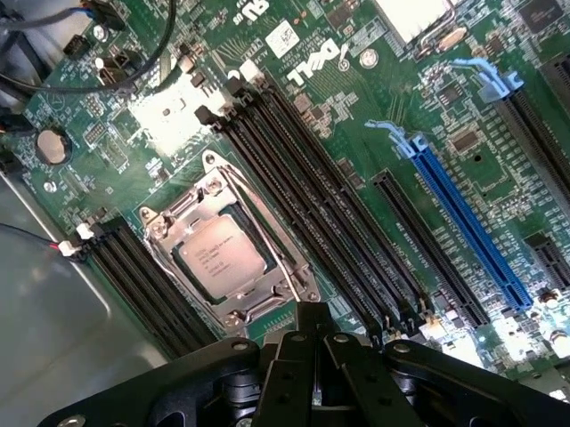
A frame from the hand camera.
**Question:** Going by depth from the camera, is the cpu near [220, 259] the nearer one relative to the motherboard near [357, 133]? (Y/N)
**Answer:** N.

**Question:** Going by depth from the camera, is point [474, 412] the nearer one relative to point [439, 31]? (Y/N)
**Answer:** Y.

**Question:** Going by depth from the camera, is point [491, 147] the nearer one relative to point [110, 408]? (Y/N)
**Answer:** N.

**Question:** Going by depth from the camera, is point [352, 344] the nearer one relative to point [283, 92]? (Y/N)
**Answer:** Y.

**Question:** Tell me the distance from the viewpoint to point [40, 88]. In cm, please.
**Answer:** 19.0 cm.

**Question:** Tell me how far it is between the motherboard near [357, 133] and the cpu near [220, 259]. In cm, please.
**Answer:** 10.1 cm.

